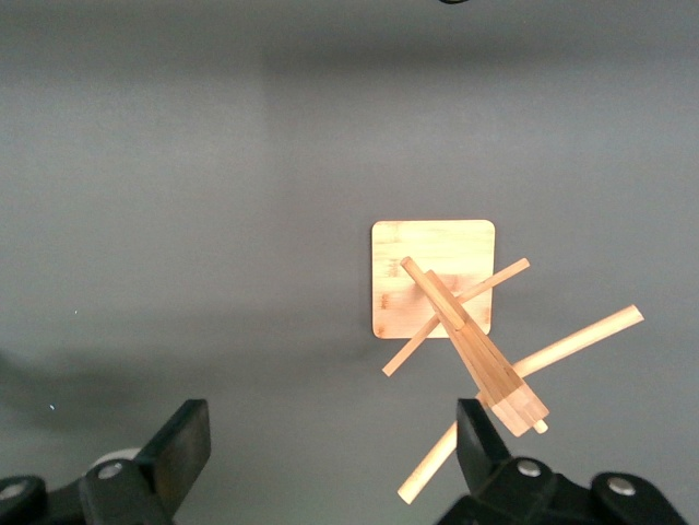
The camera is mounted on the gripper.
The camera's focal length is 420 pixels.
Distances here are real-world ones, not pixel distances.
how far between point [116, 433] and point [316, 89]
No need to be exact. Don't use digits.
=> Five hundred sixty-eight millimetres.
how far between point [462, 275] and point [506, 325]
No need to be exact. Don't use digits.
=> Ninety-nine millimetres.
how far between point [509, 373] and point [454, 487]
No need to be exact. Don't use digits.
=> Four hundred sixty-one millimetres.
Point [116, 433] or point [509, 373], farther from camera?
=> Point [116, 433].
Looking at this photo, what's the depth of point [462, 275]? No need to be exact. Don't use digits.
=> Five hundred sixty-six millimetres.
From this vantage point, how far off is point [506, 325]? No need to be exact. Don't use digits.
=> Five hundred eighty-six millimetres.
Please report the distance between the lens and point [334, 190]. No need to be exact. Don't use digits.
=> Five hundred fifty-seven millimetres.
